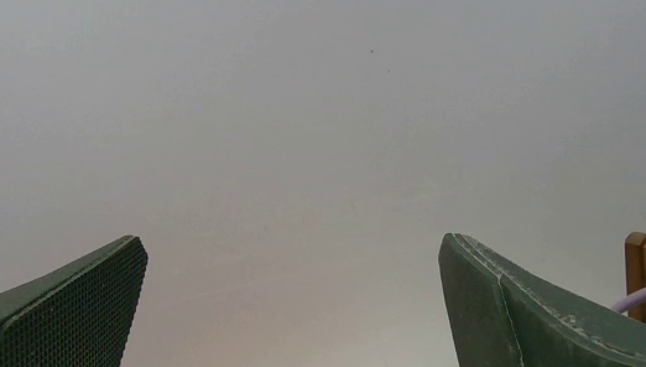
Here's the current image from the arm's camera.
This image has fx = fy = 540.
<question>Along the viewing direction, how far away is the point at 301,327? Tell me briefly.</question>
<answer>Estimated at 70.2 centimetres.</answer>
<question>Judging by depth only, is the point at 630,179 nearer to the viewer than the point at 78,222? Return a boolean.</question>
<answer>False</answer>
<question>How much deeper does the point at 389,22 sit in the image than the point at 67,284? Tell me briefly.</question>
<answer>The gap is 52.3 centimetres.</answer>
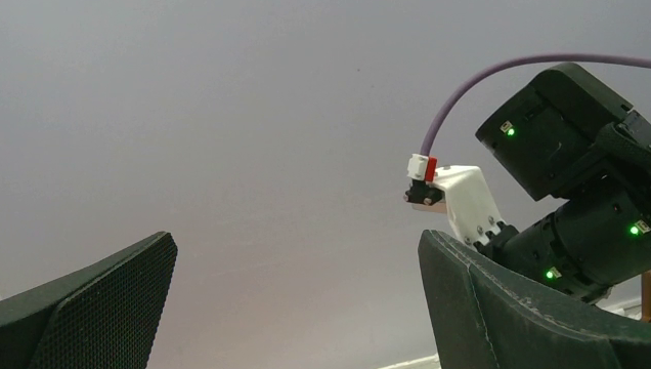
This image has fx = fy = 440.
<question>Along the viewing direction, how far away is the point at 619,144? Tell me briefly.</question>
<answer>Estimated at 23.9 centimetres.</answer>
<question>Judging by depth only, is the point at 60,109 nearer to the viewer than the point at 578,161? Return a boolean.</question>
<answer>False</answer>
<question>How much deeper does the point at 24,285 sit in the image than the point at 26,354? Tell me briefly.</question>
<answer>The gap is 54.9 centimetres.</answer>
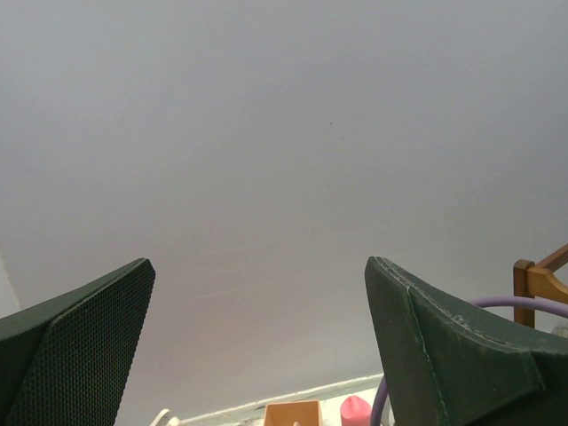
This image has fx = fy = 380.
<question>Along the viewing direction, how far away is the point at 58,27? Tell me briefly.</question>
<answer>Estimated at 54.5 centimetres.</answer>
<question>Judging by depth only, is the point at 256,70 nearer to the viewer than the point at 536,272? Return a boolean.</question>
<answer>False</answer>
